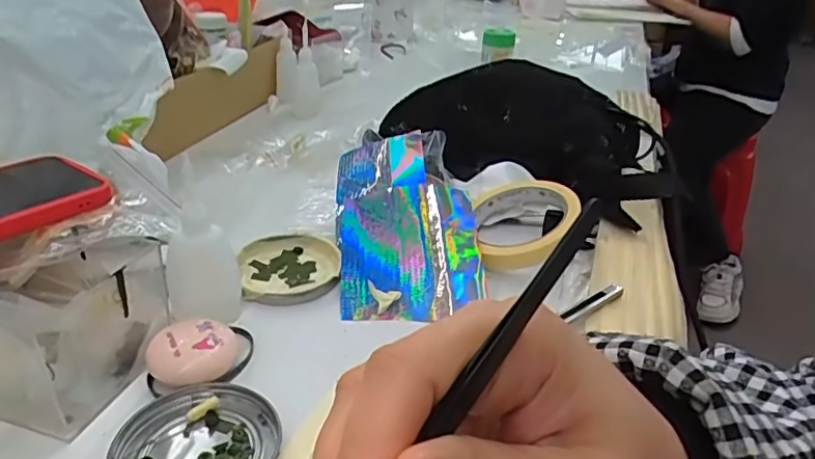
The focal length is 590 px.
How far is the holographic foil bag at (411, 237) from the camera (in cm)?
45.9
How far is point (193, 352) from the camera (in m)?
0.327
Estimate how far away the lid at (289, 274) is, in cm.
43.7
